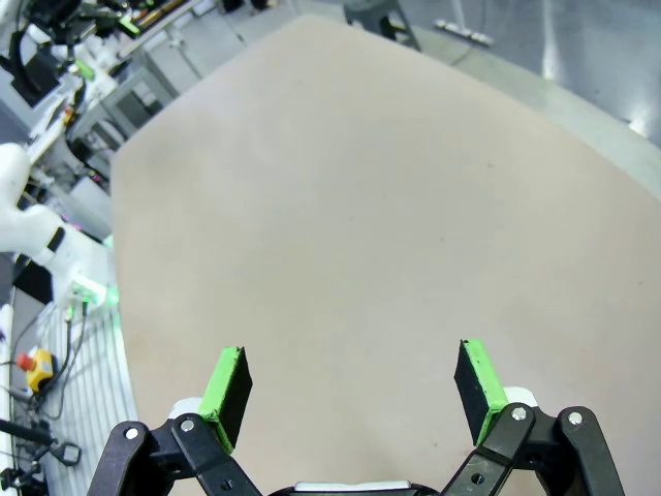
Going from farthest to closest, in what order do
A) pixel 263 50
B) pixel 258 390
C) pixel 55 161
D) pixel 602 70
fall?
pixel 55 161 > pixel 602 70 > pixel 263 50 > pixel 258 390

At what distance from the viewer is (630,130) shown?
48.03 inches

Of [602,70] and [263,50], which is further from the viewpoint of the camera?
[602,70]

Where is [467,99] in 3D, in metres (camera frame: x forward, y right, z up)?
(0.437, 0.178, 0.206)

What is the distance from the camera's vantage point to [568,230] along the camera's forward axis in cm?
30.3

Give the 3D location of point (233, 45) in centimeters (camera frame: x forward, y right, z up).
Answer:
(345.6, -102.2, 225.1)

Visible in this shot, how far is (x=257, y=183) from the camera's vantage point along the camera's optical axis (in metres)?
0.503

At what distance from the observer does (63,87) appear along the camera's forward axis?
210.3 cm

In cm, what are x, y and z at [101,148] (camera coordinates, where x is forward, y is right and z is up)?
(191.8, -138.7, 66.8)

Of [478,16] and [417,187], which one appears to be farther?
[478,16]

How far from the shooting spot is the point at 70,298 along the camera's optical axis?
691 mm

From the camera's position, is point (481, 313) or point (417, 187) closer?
point (481, 313)

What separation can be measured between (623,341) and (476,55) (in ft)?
6.860

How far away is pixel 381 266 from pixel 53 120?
2584mm

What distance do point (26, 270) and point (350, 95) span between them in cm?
216.1

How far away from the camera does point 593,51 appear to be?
149.9 cm

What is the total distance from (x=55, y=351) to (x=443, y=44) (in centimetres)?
241.7

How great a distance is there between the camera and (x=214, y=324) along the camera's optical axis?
40.8 centimetres

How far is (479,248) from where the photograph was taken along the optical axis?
0.333 m

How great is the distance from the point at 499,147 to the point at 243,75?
56.7cm

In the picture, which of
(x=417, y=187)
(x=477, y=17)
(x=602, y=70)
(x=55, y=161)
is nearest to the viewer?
(x=417, y=187)

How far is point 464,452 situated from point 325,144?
1.315 ft

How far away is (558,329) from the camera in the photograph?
0.268 m
